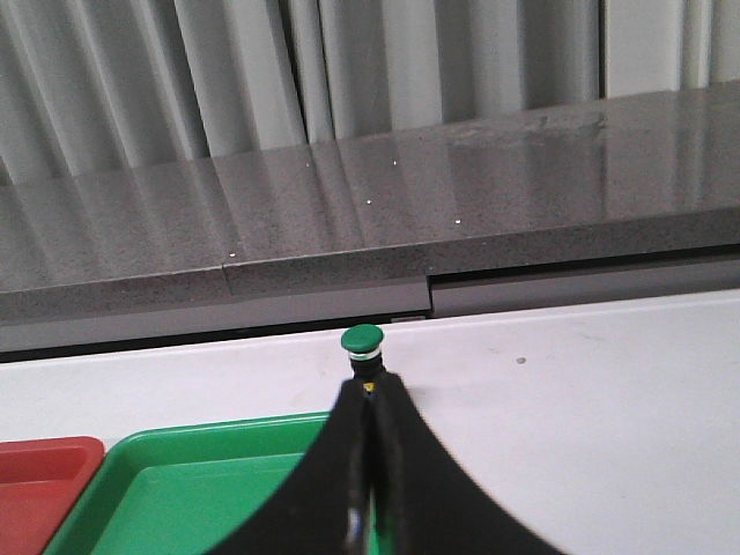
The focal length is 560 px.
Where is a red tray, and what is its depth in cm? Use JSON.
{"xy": [44, 473], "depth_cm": 50.6}
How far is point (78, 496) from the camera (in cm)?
43.4
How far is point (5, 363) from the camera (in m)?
0.735
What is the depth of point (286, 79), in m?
1.184
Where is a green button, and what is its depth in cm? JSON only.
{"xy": [363, 338], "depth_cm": 47.8}
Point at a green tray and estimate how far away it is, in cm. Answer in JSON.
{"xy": [170, 490], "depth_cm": 46.8}
